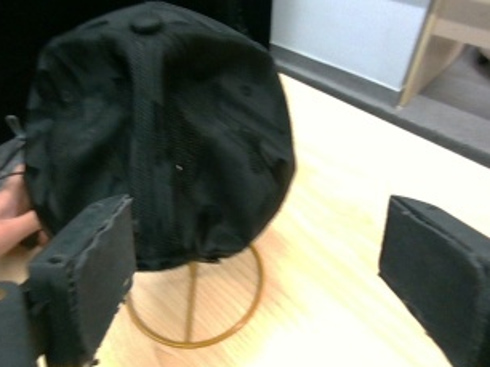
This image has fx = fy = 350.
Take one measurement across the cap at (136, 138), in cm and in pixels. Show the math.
Actual span ~ 17.4 cm
Edges: (26, 157), (288, 114)
Span in pixels = sqrt((288 - 26)**2 + (157 - 114)**2) = 266 px
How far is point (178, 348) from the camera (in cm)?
34.9
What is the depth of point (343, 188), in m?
0.47
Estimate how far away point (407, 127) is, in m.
1.48
